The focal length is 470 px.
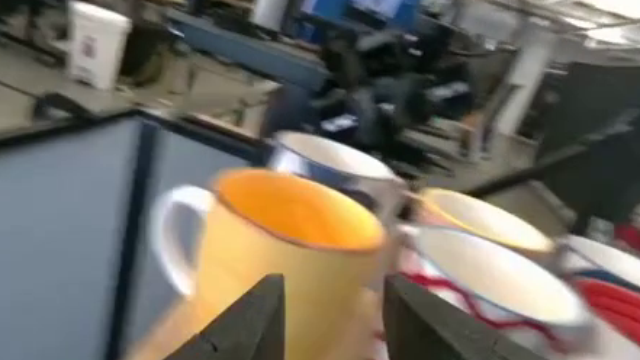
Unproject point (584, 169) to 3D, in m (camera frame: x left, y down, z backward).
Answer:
(-0.426, -0.016, -0.786)

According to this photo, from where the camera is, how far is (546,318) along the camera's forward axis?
0.711 ft

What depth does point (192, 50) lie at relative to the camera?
1.216 meters

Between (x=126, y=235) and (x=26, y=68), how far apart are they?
13.294 feet

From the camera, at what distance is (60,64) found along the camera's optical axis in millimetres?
3844

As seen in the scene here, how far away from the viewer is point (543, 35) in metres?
4.672

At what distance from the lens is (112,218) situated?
1.458 feet

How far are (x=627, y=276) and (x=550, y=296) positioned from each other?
0.108m

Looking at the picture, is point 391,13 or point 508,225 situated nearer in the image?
point 508,225

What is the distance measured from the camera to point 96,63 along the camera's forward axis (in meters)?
3.571

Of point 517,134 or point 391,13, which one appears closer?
point 391,13

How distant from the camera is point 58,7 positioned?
13.204ft

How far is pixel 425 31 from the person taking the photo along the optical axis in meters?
0.606

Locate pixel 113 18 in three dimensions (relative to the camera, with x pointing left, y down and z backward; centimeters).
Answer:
(152.3, -118.9, -345.0)

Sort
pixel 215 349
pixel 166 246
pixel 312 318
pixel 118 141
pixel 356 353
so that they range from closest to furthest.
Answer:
pixel 215 349
pixel 312 318
pixel 166 246
pixel 356 353
pixel 118 141

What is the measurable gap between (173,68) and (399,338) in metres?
4.903

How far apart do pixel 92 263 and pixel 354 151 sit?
22.9 cm

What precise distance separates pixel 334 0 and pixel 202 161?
58.2 cm

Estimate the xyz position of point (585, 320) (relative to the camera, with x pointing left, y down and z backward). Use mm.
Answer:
(-119, 63, -213)

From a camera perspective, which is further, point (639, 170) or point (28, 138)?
point (639, 170)

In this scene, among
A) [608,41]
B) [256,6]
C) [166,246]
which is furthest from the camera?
[608,41]

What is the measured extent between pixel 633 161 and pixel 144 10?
4677 mm

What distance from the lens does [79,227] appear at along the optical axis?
40.8 centimetres
